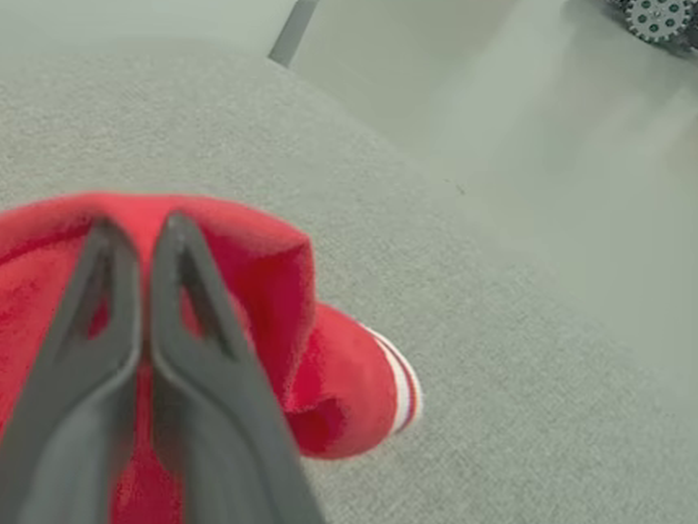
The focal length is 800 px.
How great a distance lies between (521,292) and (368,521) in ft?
0.764

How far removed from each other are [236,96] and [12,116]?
6.64 inches

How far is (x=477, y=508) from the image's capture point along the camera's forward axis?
1.145 ft

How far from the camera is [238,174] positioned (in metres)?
0.434

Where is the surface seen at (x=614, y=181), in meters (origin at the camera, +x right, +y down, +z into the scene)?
(0.518, -0.168, 1.809)

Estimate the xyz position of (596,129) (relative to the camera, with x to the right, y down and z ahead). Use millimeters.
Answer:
(544, -306, 2014)

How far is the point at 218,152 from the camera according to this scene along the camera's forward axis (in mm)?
442

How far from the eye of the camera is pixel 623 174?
1.863 metres

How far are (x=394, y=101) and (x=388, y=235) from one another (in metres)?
1.200

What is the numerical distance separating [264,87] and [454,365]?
0.755 ft

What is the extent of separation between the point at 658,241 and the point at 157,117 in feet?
4.626

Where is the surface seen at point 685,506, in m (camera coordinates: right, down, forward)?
(0.154, 0.115, 0.442)

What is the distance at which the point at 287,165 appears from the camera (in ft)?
1.550

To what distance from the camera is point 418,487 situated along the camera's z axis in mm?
338

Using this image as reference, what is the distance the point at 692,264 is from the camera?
1.674 meters

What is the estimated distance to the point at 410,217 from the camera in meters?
0.504

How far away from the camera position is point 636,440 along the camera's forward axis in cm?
45.7
